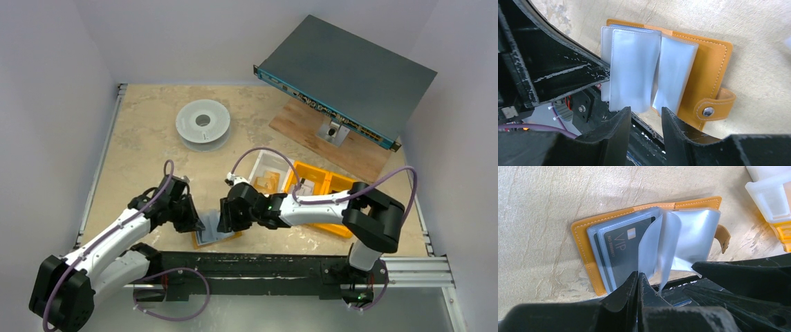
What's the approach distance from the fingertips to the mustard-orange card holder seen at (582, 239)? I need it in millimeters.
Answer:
Approx. 13mm.
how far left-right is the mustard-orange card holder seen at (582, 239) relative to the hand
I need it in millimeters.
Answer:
Left 49mm.
